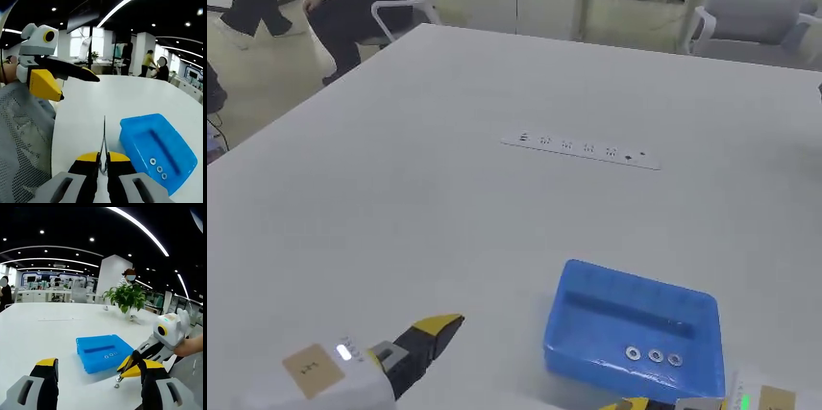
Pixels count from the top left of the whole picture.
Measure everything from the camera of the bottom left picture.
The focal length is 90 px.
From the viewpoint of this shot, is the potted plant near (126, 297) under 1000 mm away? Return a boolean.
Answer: true
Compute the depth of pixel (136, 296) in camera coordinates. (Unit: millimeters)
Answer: ~714 mm
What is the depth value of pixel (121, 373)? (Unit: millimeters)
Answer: ~163 mm
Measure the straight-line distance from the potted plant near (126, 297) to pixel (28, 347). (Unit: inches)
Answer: ~27 in
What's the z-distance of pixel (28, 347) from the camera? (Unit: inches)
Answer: ~9 in
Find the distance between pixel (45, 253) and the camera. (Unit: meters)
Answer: ~3.26 m
